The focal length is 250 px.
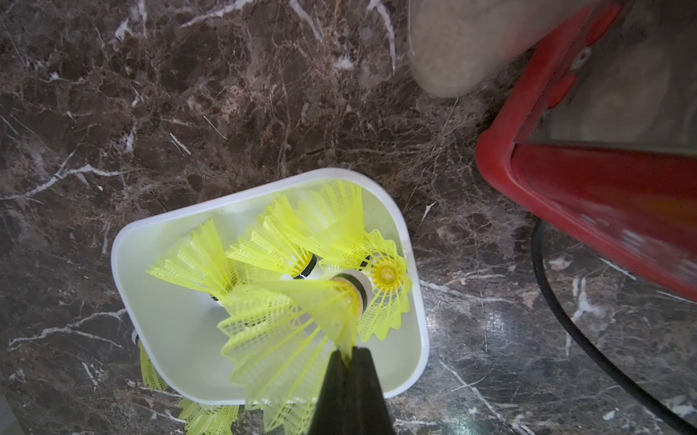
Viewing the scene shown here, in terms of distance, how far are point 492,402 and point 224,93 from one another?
368 millimetres

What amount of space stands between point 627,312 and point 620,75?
201 mm

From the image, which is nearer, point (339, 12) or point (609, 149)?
point (609, 149)

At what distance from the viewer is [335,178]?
153 millimetres

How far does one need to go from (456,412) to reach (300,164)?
277 millimetres

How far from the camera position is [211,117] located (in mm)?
230

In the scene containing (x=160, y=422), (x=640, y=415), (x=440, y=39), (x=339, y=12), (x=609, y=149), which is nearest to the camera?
(x=609, y=149)

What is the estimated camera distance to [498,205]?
0.199 meters

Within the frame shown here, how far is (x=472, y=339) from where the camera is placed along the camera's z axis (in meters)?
0.231

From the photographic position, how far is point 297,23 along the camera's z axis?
0.646ft

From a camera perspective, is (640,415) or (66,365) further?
(66,365)

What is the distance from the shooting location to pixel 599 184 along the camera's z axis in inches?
3.43

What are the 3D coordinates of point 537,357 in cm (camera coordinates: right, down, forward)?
(16.9, 11.7, 22.3)

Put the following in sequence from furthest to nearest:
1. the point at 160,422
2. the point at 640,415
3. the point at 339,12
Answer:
the point at 160,422, the point at 640,415, the point at 339,12

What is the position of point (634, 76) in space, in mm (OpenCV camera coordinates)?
(100, -46, 87)

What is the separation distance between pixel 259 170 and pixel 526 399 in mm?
321

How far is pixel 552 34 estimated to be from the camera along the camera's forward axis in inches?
5.51

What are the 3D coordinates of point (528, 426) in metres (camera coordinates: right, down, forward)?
(0.174, 0.189, 0.242)

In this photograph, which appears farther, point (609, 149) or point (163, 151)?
point (163, 151)

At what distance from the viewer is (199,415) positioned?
0.289 meters

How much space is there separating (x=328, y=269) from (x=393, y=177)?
0.092 meters

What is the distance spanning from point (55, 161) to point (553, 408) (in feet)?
1.847

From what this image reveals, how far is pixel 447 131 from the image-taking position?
194mm
